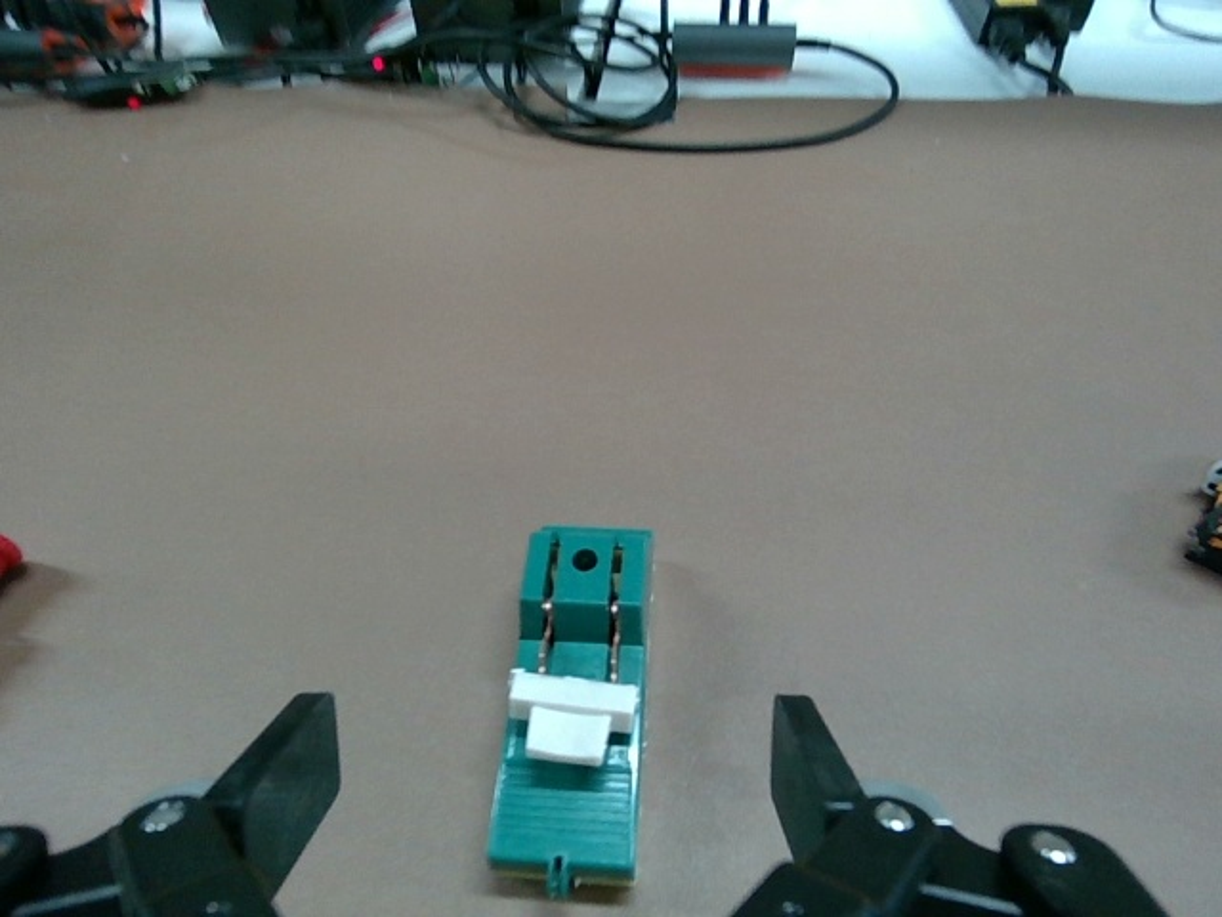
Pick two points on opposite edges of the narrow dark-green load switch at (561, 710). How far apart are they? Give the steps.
True size ≈ 4.0 cm
Opposite edges: (508, 707), (643, 716)
Apparent size = sqrt((643 - 508)^2 + (716 - 707)^2) = 135 px
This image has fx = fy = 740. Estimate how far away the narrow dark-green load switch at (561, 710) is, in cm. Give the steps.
Depth = focal length * true size / apparent size = 740 * 4.0 / 135 = 21.9 cm
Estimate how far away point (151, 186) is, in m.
0.49
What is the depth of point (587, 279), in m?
0.42
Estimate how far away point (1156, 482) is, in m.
0.32
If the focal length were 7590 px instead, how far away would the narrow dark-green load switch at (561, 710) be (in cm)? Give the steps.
Depth = focal length * true size / apparent size = 7590 * 4.0 / 135 = 224.9 cm
